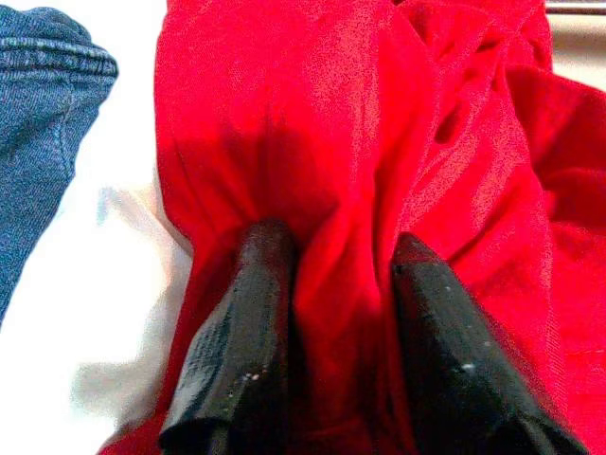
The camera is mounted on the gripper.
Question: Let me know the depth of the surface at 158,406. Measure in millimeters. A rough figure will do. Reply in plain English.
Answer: The depth of the surface at 158,406 is 90 mm.

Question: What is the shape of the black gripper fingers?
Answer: The black gripper fingers are elongated and narrow towards their tips.

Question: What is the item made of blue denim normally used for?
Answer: Wearing as clothing

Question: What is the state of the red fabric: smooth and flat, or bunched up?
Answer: Bunched up

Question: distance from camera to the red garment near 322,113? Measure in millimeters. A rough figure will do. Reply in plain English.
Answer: The red garment near 322,113 lies at roughly 86 mm from the camera.

